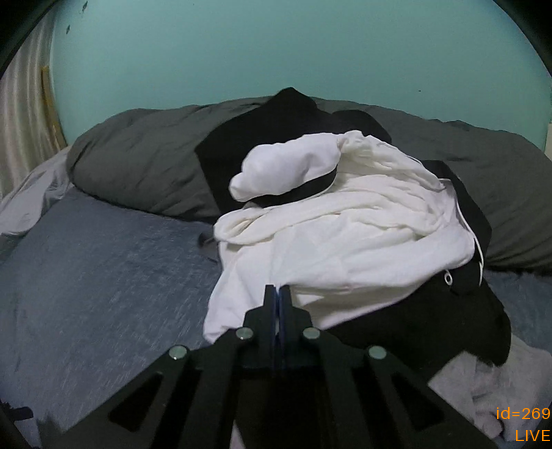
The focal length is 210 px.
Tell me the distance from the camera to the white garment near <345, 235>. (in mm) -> 146 mm
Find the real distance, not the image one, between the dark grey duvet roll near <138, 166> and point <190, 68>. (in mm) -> 429 mm
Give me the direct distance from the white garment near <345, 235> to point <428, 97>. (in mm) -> 572 mm
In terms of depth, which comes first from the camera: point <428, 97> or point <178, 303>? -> Point <178, 303>
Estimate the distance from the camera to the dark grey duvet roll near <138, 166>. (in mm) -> 356 mm
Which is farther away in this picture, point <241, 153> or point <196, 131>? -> Point <196, 131>
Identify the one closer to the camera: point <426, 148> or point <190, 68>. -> Point <426, 148>
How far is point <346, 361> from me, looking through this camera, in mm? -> 62 mm
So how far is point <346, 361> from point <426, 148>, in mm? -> 334 mm
